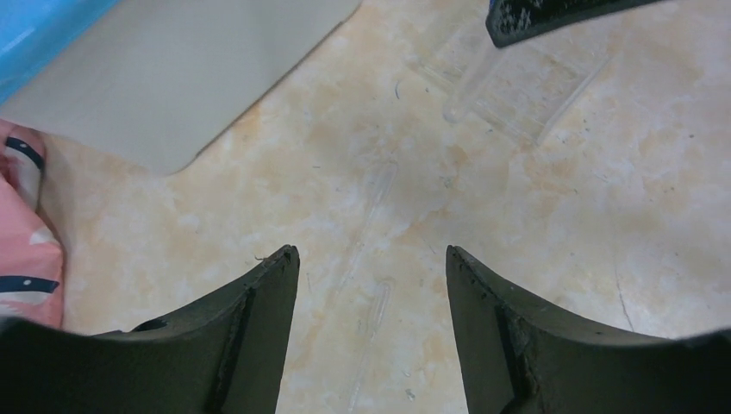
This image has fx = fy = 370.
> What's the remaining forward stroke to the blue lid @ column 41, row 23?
approximately 11.4cm
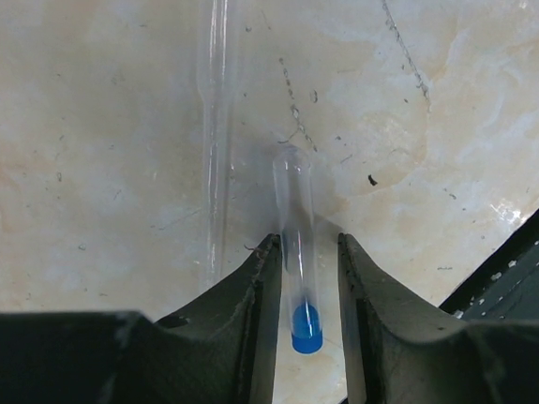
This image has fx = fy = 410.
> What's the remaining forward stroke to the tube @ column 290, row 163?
approximately 1.6cm
